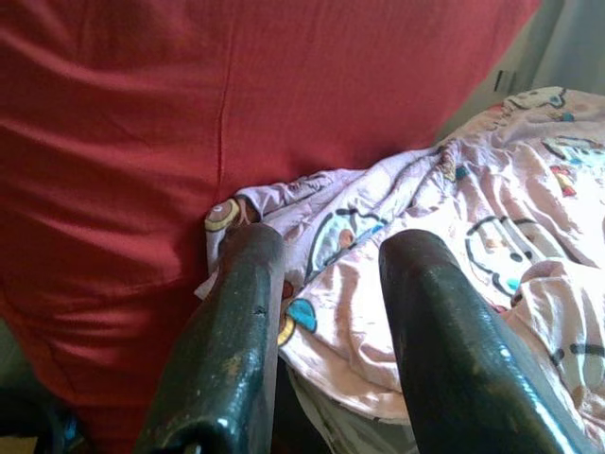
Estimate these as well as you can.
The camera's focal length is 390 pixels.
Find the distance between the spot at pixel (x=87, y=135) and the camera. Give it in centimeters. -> 35.5 cm or so.
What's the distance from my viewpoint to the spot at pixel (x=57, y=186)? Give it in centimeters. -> About 37.0 cm.
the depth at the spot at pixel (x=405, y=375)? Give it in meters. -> Roughly 0.080 m.
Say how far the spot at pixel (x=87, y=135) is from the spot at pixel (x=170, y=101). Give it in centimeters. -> They're about 8.5 cm apart.
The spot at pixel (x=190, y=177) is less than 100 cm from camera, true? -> yep
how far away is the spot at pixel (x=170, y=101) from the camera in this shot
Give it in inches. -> Its depth is about 15.1 in.
